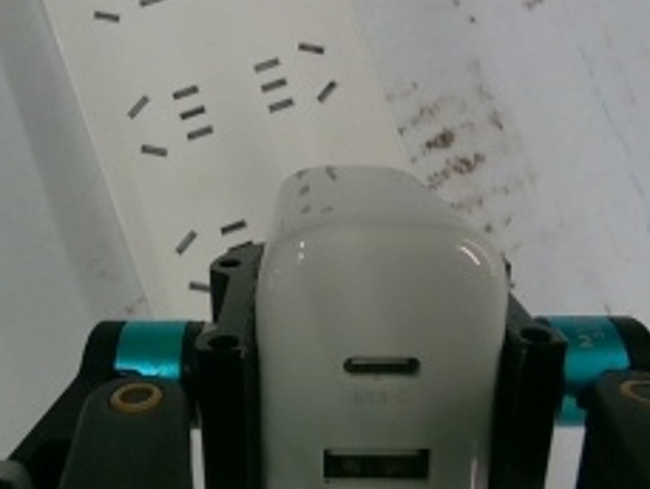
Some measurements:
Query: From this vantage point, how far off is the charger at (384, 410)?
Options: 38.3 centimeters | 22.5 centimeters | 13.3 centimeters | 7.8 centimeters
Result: 7.8 centimeters
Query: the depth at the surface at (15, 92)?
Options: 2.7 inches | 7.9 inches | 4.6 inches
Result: 7.9 inches
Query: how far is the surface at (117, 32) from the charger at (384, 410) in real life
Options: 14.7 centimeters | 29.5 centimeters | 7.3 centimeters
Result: 14.7 centimeters
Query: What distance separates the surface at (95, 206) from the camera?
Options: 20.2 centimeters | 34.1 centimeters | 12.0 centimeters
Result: 20.2 centimeters
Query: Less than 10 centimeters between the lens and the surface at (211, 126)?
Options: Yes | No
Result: No
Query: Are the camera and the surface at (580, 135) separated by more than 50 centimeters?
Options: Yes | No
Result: No
